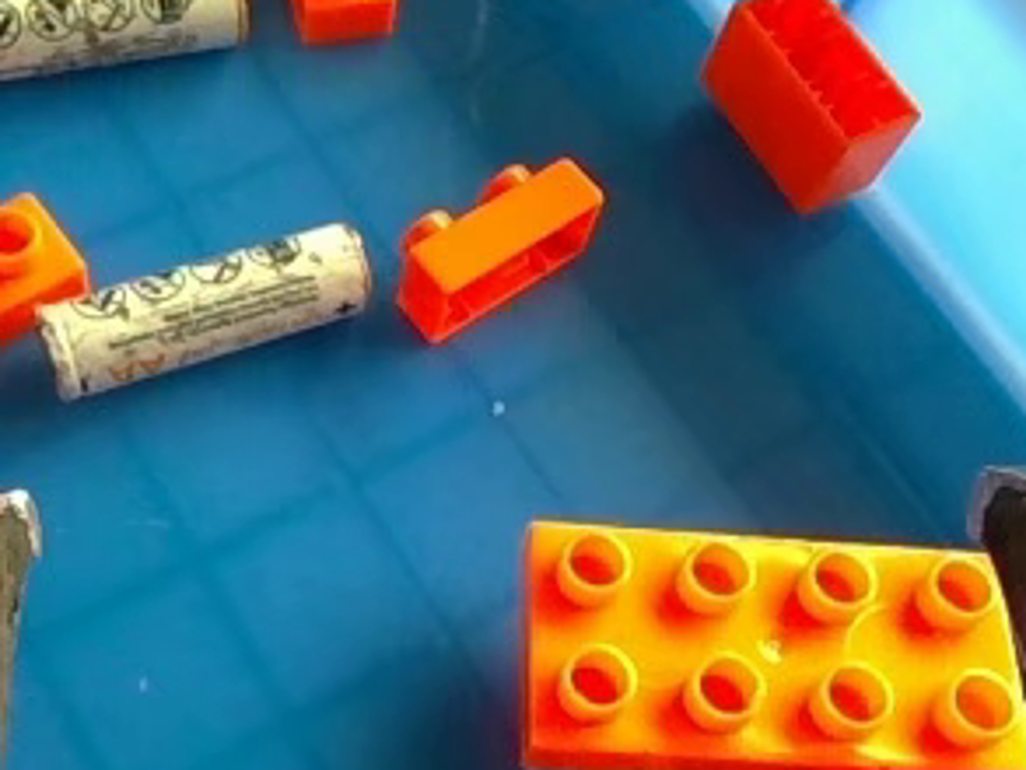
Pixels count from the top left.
(1) With the orange block at pixel (x=527, y=225) as the goal, is the required motion of the battery to the left or to the right in the image?
Solution: right
(2) Is the battery narrow enough for the robot's fingers, which open to 0.025 m? Reply YES or NO.
Solution: YES.
